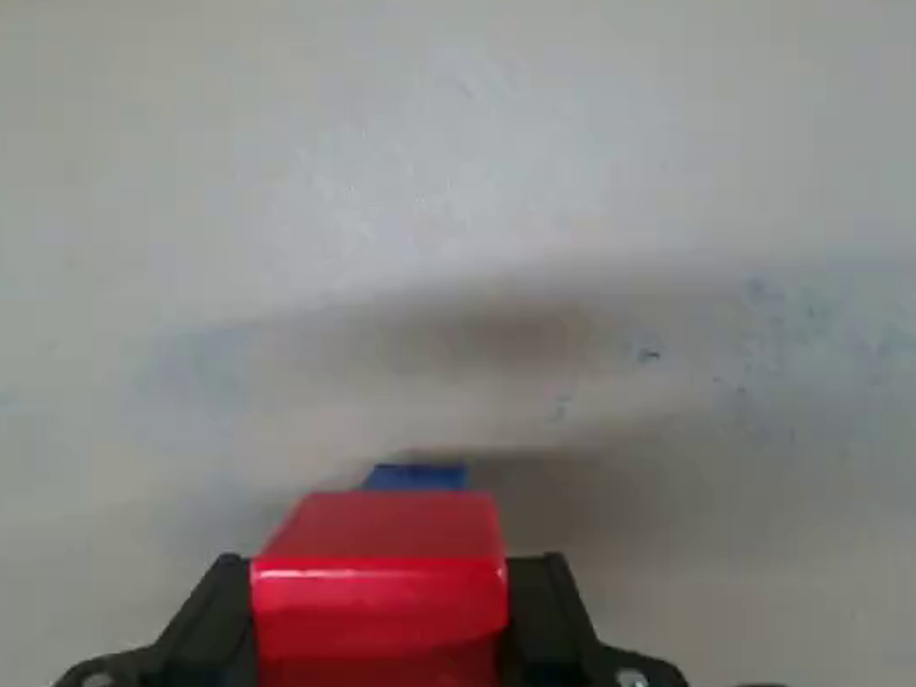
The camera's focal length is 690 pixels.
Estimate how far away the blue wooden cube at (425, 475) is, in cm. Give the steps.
True span ≈ 3.2 cm
Endpoints: (367, 475), (466, 475)
Span in the image = 466 − 367 = 99 px
Depth = focal length × true span ÷ span in the image = 690 × 3.2 ÷ 99 = 22.3 cm
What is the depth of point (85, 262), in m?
0.232
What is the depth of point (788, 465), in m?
0.225
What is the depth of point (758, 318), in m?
0.219
